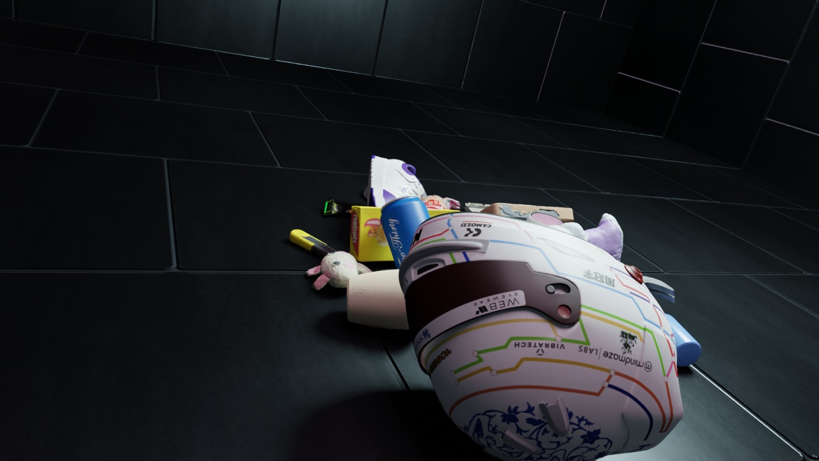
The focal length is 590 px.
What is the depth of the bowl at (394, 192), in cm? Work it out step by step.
Edge pixels: (362, 192), (424, 191)
Physical span ≈ 13.9 cm
Span in pixels = √((424 − 362)² + (192 − 191)²) = 62 px
Distance = focal length × physical span ÷ span in pixels = 590 × 13.9 ÷ 62 = 132.3 cm
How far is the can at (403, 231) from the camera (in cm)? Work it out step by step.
Edge pixels: (382, 206), (402, 261)
Physical span ≈ 9.5 cm
Span in pixels = √((402 − 382)² + (261 − 206)²) = 59 px
Distance = focal length × physical span ÷ span in pixels = 590 × 9.5 ÷ 59 = 95.0 cm
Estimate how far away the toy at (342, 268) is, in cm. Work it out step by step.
Edge pixels: (313, 287), (356, 259)
Physical span ≈ 8.0 cm
Span in pixels = √((356 − 313)² + (287 − 259)²) = 51 px
Distance = focal length × physical span ÷ span in pixels = 590 × 8.0 ÷ 51 = 92.5 cm
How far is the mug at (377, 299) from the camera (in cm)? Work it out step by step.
Edge pixels: (346, 299), (404, 299)
Physical span ≈ 8.3 cm
Span in pixels = 404 − 346 = 58 px
Distance = focal length × physical span ÷ span in pixels = 590 × 8.3 ÷ 58 = 84.4 cm
